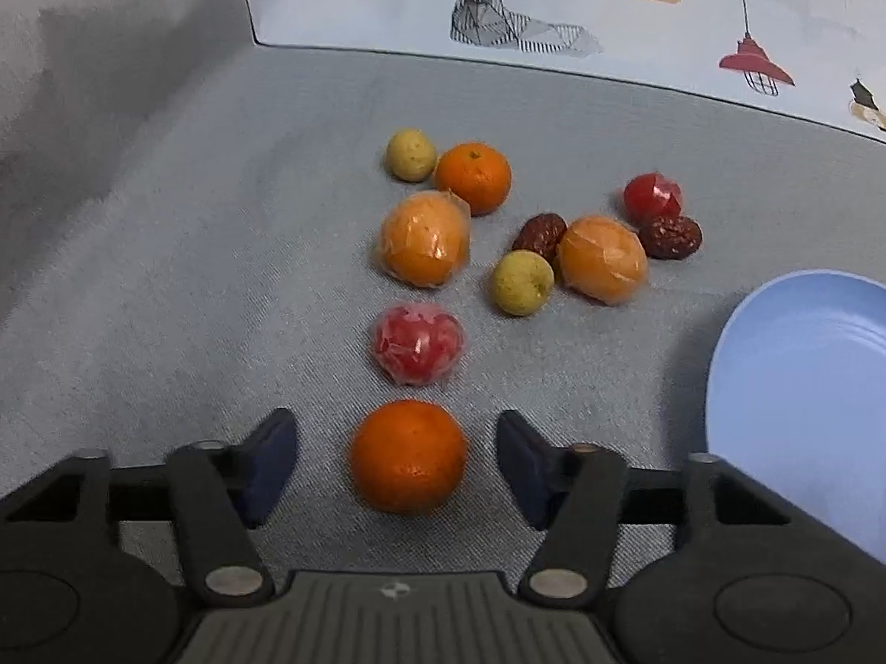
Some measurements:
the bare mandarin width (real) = 3.5 centimeters.
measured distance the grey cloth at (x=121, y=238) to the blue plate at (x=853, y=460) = 35.8 centimeters.
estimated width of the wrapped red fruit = 3.3 centimeters.
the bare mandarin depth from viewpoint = 15.3 centimeters.
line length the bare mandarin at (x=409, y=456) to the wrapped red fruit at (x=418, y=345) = 4.8 centimeters.
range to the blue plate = 16.4 centimeters.
